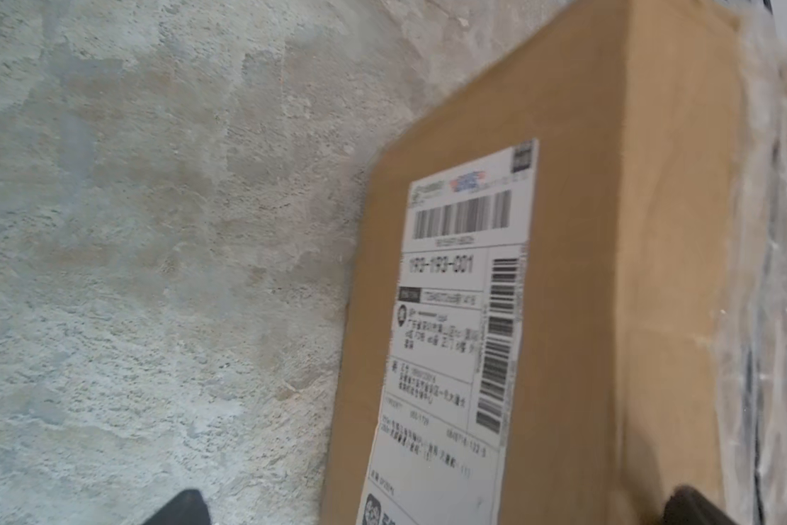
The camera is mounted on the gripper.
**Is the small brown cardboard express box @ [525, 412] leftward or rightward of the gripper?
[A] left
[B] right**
[B]

